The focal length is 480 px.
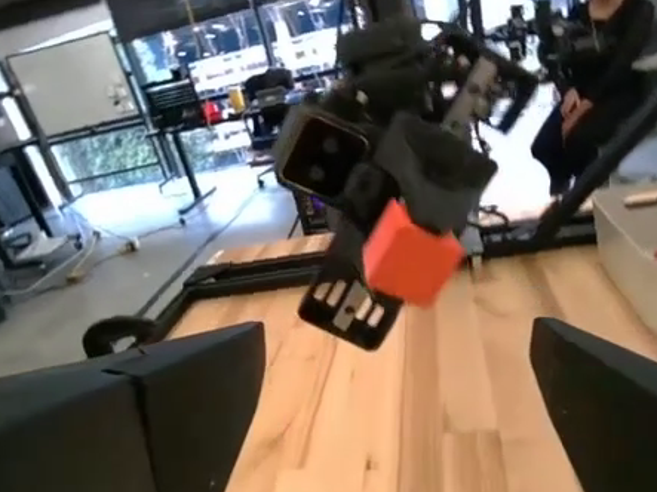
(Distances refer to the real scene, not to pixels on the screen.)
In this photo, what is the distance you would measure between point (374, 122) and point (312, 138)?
1.50 inches

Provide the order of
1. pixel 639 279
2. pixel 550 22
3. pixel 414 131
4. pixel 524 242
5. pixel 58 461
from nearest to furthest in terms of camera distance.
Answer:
pixel 58 461 → pixel 414 131 → pixel 639 279 → pixel 524 242 → pixel 550 22

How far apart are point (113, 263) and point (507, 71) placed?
12.444ft

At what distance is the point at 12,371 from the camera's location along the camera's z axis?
2452 mm

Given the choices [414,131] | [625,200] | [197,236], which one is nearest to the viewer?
[414,131]

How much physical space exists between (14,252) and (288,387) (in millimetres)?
4199

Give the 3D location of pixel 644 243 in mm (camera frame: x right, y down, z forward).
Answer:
(378, -3, 553)

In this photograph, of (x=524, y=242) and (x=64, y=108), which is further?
(x=64, y=108)

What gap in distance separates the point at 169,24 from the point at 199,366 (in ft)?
16.00

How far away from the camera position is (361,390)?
46.0 cm

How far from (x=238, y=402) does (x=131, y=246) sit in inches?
157.81

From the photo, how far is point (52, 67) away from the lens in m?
4.55

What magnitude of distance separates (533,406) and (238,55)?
439.5 centimetres

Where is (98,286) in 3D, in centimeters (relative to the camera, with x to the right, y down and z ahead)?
(-152.6, 27.4, 326.3)

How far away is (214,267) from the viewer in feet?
2.58

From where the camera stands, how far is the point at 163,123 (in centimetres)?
427.9

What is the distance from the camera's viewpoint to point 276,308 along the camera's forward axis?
65.4cm

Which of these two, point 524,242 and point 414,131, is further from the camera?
point 524,242

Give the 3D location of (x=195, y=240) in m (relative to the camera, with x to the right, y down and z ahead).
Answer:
(-0.986, -0.036, 3.631)

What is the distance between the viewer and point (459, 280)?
0.60 metres

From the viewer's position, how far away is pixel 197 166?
4688 mm

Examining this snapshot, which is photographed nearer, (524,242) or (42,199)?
(524,242)

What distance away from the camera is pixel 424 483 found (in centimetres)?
34.6
